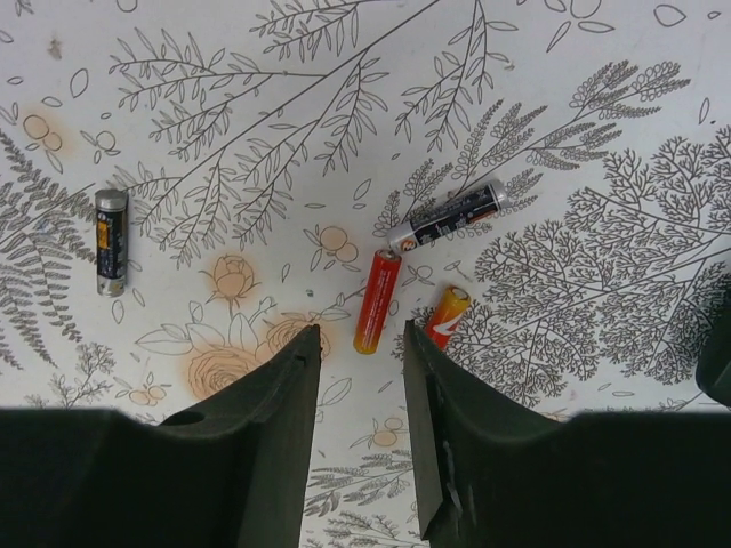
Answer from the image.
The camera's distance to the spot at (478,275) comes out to 170 millimeters.
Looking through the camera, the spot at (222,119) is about 148 millimeters away.
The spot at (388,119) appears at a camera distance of 145 millimeters.
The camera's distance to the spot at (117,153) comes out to 156 millimeters.
